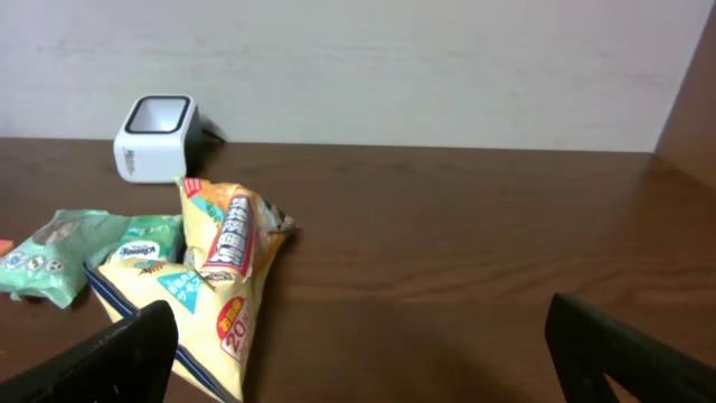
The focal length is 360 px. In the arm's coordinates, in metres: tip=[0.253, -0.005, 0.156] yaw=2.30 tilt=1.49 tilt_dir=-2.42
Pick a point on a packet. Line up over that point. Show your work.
Packet: pixel (40, 268)
Going straight down, the gripper lands: below the image
Error right in the image ≈ -0.250 m
Error up in the image ≈ 0.158 m
Image right, in the arm's axes = (cos(yaw), sin(yaw)) = (cos(2.30), sin(2.30)) = (-0.666, 0.746)
Image up, in the arm's axes = (-sin(yaw), cos(yaw)) = (-0.746, -0.666)
Move = error right * image right + error up * image up = -0.250 * (-0.666, 0.746) + 0.158 * (-0.746, -0.666) = (0.049, -0.292) m
New position = tip + move = (0.253, -0.005) + (0.049, -0.292) = (0.302, -0.297) m
Length of the move = sqrt(0.049^2 + (-0.292)^2) = 0.296 m
Lined up to begin with (within 0.02 m)? 0.296 >= 0.02, so no
